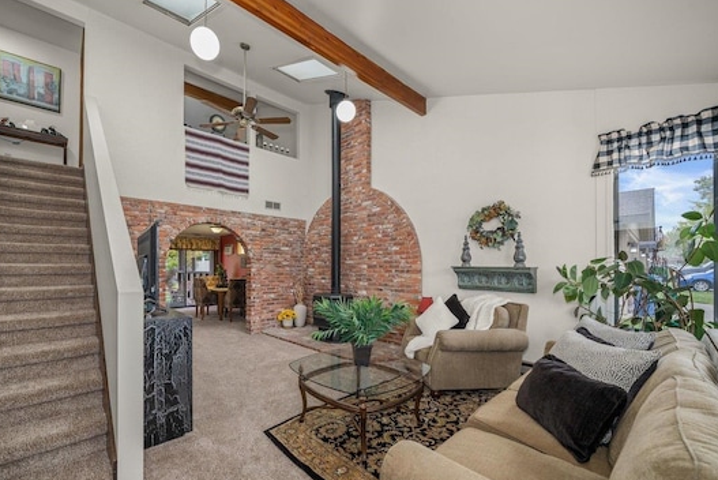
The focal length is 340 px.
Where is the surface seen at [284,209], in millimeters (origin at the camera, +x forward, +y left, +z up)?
(6331, 1430, 553)

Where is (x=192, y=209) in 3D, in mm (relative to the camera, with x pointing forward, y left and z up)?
(5075, 2557, 455)

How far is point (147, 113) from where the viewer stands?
4.71m

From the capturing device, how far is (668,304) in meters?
3.10

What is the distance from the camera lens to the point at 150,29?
15.3 ft

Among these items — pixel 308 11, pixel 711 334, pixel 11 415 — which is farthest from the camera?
pixel 308 11

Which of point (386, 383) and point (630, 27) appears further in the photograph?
point (630, 27)

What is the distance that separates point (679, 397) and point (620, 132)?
3626 millimetres

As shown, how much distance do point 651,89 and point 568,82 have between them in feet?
2.48

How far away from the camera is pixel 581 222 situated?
4076 millimetres

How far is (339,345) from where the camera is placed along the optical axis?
16.2ft

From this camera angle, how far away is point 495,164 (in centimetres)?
459

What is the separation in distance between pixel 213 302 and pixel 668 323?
25.7 ft

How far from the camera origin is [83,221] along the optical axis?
319 cm

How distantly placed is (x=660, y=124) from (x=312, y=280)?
16.6 feet

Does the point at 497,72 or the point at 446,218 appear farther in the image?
the point at 446,218

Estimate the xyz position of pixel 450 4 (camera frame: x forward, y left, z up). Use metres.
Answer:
(3.00, -0.73, 1.92)

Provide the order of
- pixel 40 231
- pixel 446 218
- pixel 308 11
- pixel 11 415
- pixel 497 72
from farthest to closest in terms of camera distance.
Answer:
pixel 446 218, pixel 497 72, pixel 308 11, pixel 40 231, pixel 11 415

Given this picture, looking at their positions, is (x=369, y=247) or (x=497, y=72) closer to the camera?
(x=497, y=72)

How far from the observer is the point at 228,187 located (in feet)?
18.1

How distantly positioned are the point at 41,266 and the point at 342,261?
13.6ft

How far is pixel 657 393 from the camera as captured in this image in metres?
1.25

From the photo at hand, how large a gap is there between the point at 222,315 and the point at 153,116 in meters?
4.22
